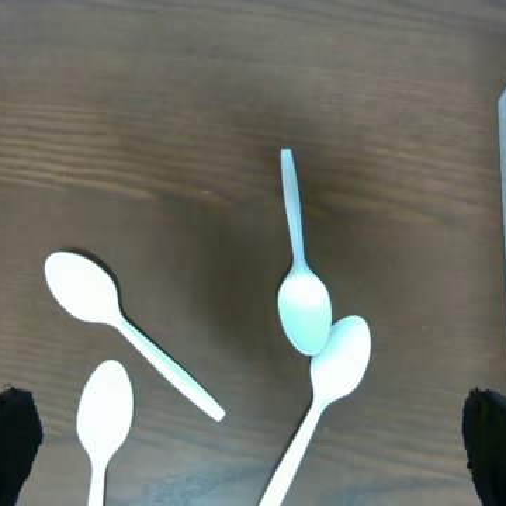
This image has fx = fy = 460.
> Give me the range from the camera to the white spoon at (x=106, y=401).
About 31.2 cm
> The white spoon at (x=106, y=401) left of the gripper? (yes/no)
Yes
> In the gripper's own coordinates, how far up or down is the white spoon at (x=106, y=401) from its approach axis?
15.6 cm down
